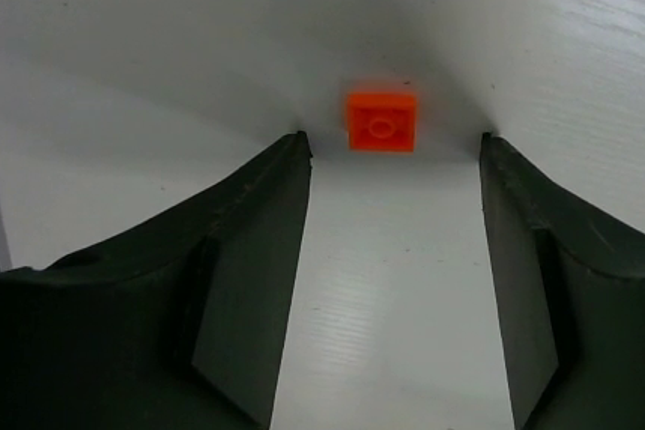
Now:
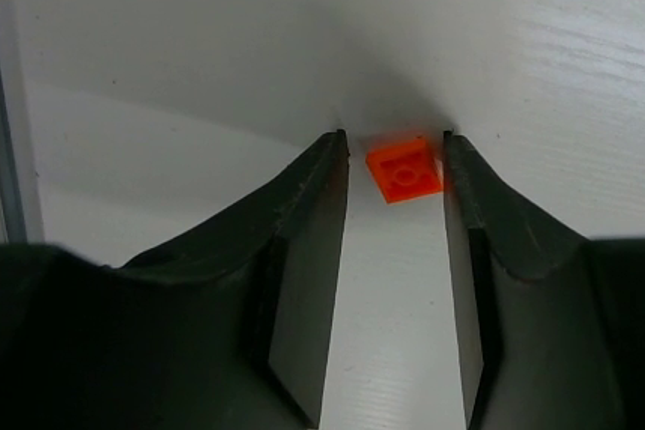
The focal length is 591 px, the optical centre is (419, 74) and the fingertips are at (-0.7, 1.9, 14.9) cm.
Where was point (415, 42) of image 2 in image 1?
out of view
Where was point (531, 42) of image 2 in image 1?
out of view
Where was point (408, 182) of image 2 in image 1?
[382, 134]
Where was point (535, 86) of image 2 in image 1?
[539, 36]
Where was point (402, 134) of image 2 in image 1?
[386, 80]
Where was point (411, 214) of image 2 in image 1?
[378, 164]
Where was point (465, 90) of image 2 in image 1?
[462, 38]
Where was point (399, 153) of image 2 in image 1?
[379, 103]
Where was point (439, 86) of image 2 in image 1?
[435, 31]
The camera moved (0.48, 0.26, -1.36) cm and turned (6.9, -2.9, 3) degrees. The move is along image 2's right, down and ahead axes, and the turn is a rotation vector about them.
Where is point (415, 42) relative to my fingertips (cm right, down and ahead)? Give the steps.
Match in image 1: out of view, so can't triangulate
Depth by eye ≈ 13.3 cm
Right of the camera = (x − centre x) × depth / focal length = (415 − 419) × 13.3 / 591 = -0.1 cm
Down from the camera = (y − centre y) × depth / focal length = (42 − 74) × 13.3 / 591 = -0.7 cm
Offset = (right, down, depth) − fingertips = (-0.1, -0.7, 13.3) − (-0.7, 1.9, 14.9) = (0.6, -2.6, -1.6) cm
Between the fingers? no
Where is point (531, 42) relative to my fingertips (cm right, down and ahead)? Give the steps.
Match in image 1: out of view, so can't triangulate
Depth by eye ≈ 13.2 cm
Right of the camera = (x − centre x) × depth / focal length = (531 − 419) × 13.2 / 591 = 2.5 cm
Down from the camera = (y − centre y) × depth / focal length = (42 − 74) × 13.2 / 591 = -0.7 cm
Offset = (right, down, depth) − fingertips = (2.5, -0.7, 13.2) − (-0.7, 1.9, 14.9) = (3.2, -2.6, -1.7) cm
Between the fingers? no
